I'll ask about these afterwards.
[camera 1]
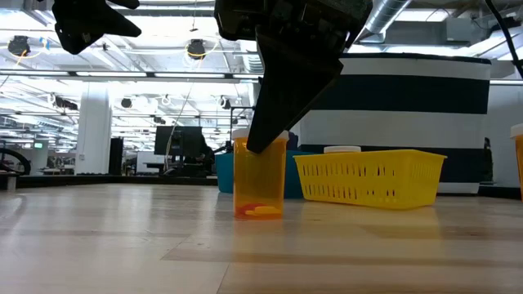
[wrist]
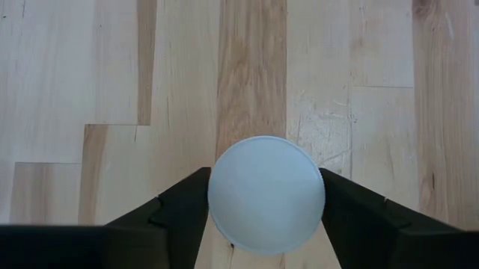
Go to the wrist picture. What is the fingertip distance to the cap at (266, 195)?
19 mm
